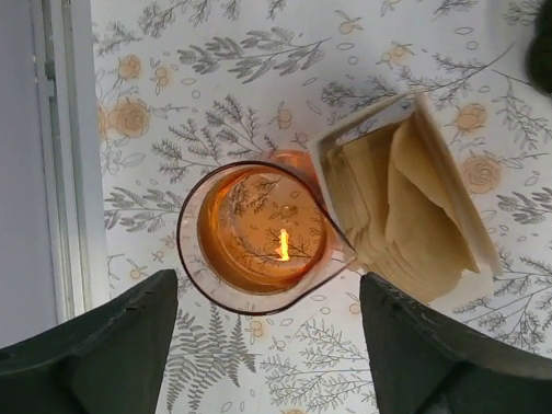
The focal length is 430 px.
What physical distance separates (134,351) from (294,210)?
227mm

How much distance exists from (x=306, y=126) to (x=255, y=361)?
0.188 meters

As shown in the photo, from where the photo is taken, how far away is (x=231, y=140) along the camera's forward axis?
322 mm

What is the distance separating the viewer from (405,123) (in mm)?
203

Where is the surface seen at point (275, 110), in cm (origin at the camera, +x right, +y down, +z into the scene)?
(0.0, -7.1, 31.5)

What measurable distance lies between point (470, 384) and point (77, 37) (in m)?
0.376

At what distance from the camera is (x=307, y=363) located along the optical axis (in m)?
0.330

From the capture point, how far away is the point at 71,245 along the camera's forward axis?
369mm

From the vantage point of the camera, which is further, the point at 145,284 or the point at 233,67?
the point at 233,67

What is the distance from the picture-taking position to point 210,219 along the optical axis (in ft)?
0.773

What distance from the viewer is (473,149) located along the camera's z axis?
297 millimetres

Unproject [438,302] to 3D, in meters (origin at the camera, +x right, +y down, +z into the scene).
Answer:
(0.118, 0.070, 0.308)

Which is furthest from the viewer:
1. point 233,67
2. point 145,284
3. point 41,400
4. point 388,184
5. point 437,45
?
point 233,67

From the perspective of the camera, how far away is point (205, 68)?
0.320 m

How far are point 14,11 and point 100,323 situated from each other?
363mm

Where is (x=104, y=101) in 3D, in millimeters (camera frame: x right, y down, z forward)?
(-134, -83, 335)

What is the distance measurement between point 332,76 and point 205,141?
0.344 feet

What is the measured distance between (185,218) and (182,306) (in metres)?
0.161

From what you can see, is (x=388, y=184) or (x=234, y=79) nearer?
(x=388, y=184)

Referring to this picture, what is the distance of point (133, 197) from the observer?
33.9cm

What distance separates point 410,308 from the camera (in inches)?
4.08

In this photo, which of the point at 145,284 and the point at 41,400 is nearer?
the point at 41,400

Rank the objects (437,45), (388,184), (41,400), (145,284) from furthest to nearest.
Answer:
(437,45) → (388,184) → (145,284) → (41,400)
